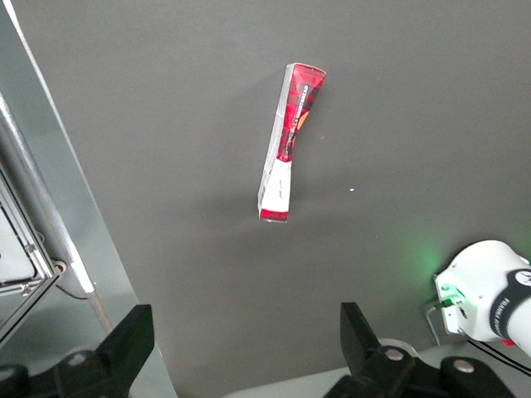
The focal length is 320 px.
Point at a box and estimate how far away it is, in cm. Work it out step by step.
Position in the image: (286, 145)
Edge pixels: (266, 220), (307, 66)
Apparent size = √((307 - 266)² + (220 - 66)²) = 159 px
Actual size ≈ 21.1 cm
Distance from the camera = focal length · actual size / apparent size = 320 · 21.1 / 159 = 42.5 cm
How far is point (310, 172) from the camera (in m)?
0.549
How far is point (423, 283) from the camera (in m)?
0.659
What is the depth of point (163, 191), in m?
0.536
